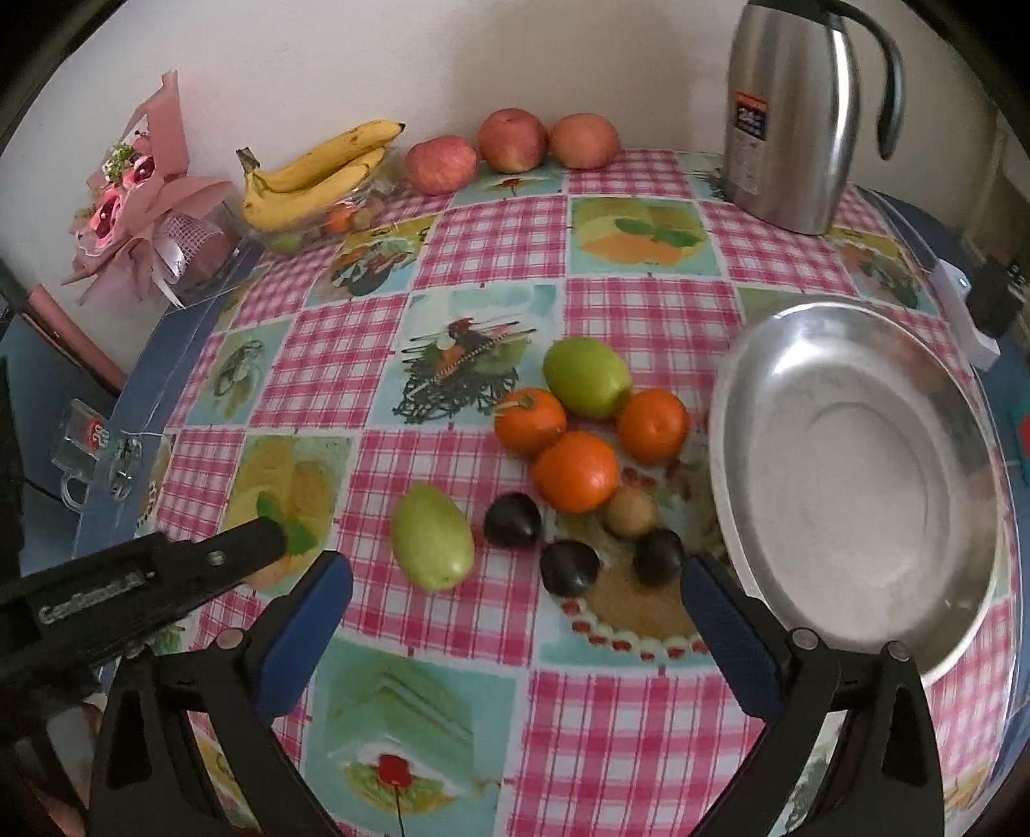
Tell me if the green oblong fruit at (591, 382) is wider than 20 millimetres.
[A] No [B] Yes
B
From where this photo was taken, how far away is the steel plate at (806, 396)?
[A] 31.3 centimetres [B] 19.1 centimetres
B
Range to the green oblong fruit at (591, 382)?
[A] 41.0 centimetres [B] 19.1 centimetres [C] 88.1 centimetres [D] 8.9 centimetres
B
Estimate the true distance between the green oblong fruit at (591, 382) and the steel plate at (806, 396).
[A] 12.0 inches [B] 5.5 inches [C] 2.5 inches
B
